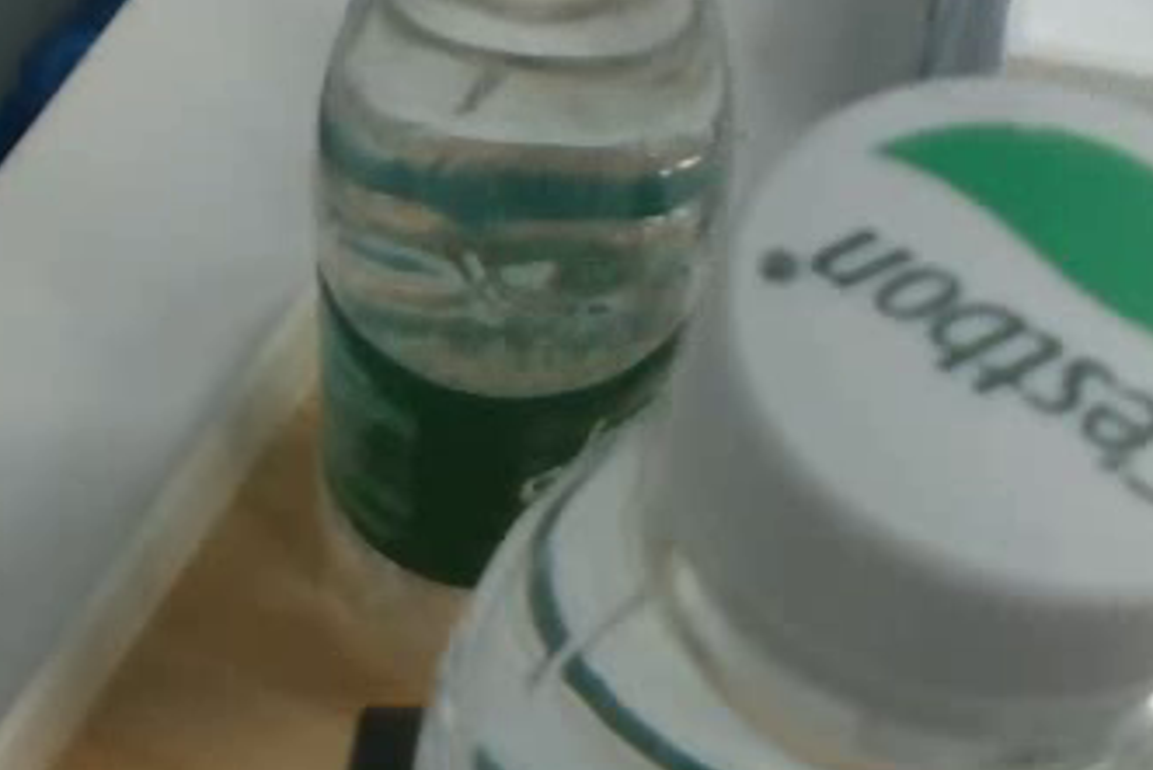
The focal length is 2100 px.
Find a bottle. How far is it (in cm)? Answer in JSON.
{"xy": [520, 168], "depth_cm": 26.7}
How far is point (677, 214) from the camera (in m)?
0.281
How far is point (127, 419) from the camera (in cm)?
41.0
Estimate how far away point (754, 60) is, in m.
0.450
